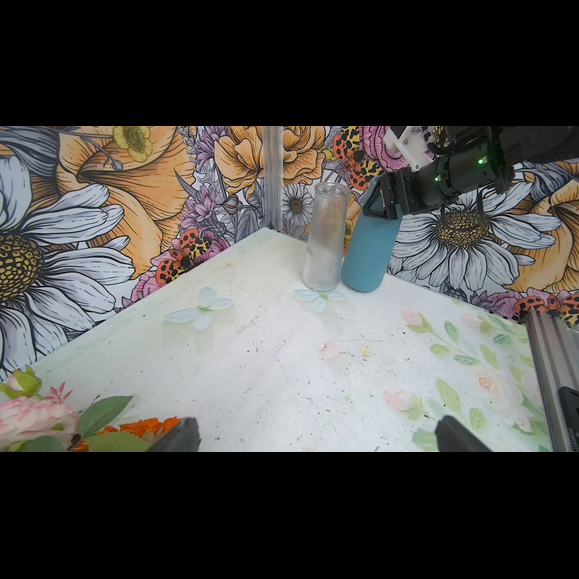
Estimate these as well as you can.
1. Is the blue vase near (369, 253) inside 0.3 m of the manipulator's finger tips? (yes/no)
no
